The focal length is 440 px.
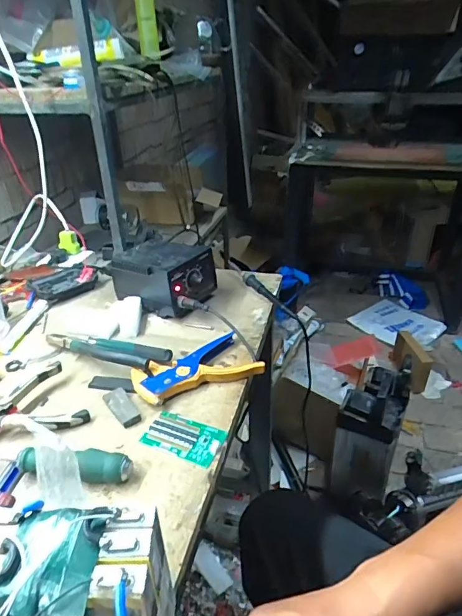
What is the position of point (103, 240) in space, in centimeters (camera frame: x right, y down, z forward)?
(-37.4, -19.8, 130.3)

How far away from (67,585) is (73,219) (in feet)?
4.485

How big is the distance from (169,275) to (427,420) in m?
1.164

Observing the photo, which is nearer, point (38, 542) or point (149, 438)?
point (38, 542)

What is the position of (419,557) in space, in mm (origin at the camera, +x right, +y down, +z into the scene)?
(142, 188, 334)

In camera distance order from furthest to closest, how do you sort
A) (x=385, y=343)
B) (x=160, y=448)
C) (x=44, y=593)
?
(x=385, y=343)
(x=160, y=448)
(x=44, y=593)

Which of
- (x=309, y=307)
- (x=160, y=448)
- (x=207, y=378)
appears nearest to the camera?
(x=160, y=448)

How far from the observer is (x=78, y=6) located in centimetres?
74.5

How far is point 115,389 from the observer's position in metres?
0.578

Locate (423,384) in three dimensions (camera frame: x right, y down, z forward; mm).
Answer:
(682, 272, 1571)

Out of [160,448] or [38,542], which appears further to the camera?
[160,448]

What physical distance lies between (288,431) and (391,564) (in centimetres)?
97.2

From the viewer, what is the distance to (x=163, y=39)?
1.345 m

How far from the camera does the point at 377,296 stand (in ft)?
7.174

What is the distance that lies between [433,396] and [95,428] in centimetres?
137.2

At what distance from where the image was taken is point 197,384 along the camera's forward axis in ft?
1.897

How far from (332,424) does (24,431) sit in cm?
91.0

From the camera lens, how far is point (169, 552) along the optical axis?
0.395 meters

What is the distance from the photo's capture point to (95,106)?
2.622 feet

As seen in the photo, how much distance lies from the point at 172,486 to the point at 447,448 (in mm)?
1201

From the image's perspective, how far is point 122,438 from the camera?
51.2 centimetres

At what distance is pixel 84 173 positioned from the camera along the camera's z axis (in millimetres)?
1599

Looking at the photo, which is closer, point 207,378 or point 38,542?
point 38,542
